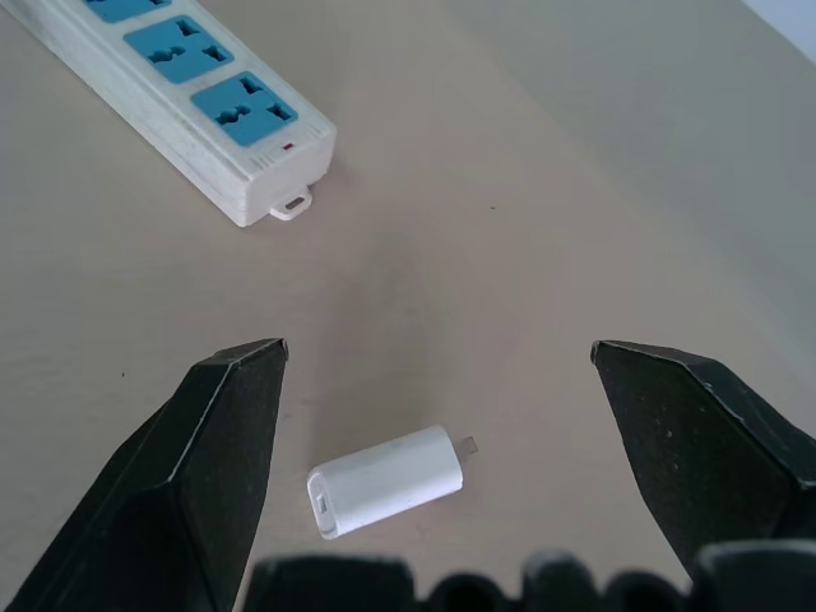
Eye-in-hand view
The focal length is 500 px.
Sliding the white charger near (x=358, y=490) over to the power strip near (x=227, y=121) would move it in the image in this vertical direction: up.
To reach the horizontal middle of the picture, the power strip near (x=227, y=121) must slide right.
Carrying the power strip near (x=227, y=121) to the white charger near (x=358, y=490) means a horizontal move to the right in the frame.
